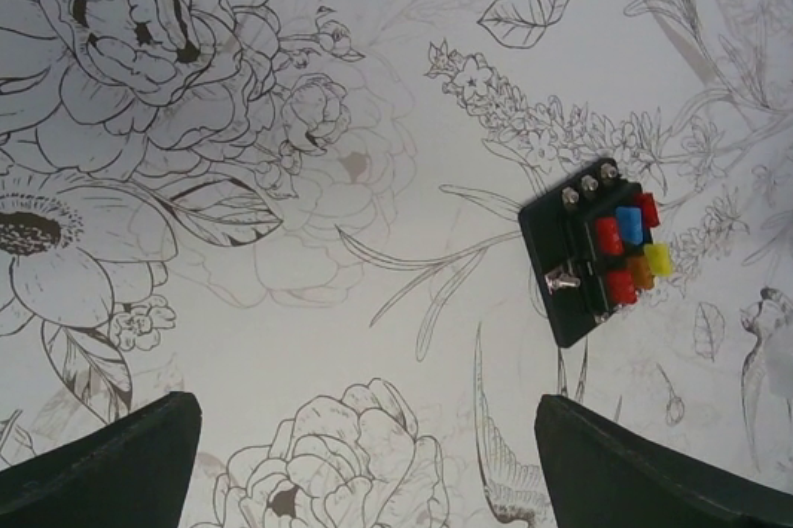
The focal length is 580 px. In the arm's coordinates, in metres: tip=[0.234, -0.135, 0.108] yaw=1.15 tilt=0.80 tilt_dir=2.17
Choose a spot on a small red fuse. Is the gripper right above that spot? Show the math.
Small red fuse: at (644, 200)
Where the gripper would land: (237, 331)
Gap right in the image ≈ 0.210 m
Gap up in the image ≈ 0.054 m
Image right, in the arm's axes = (cos(yaw), sin(yaw)) = (cos(1.15), sin(1.15)) = (0.408, 0.913)
Image up, in the arm's axes = (-sin(yaw), cos(yaw)) = (-0.913, 0.408)
Move = gap right · image right + gap up · image up = 0.210 · (0.408, 0.913) + 0.054 · (-0.913, 0.408) = (0.036, 0.214) m
New position = tip + move = (0.234, -0.135) + (0.036, 0.214) = (0.270, 0.079) m
Distance to move = √(0.036² + 0.214²) = 0.217 m
Lined up (within 0.02 m)? 0.217 ≥ 0.02, so no
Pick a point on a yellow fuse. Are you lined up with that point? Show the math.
Yellow fuse: at (658, 252)
Where the gripper would land: (237, 331)
Gap right in the image ≈ 0.222 m
Gap up in the image ≈ 0.026 m
Image right, in the arm's axes = (cos(yaw), sin(yaw)) = (cos(1.15), sin(1.15)) = (0.408, 0.913)
Image up, in the arm's axes = (-sin(yaw), cos(yaw)) = (-0.913, 0.408)
Move = gap right · image right + gap up · image up = 0.222 · (0.408, 0.913) + 0.026 · (-0.913, 0.408) = (0.067, 0.213) m
New position = tip + move = (0.234, -0.135) + (0.067, 0.213) = (0.301, 0.078) m
Distance to move = √(0.067² + 0.213²) = 0.223 m
Lined up (within 0.02 m)? 0.223 ≥ 0.02, so no
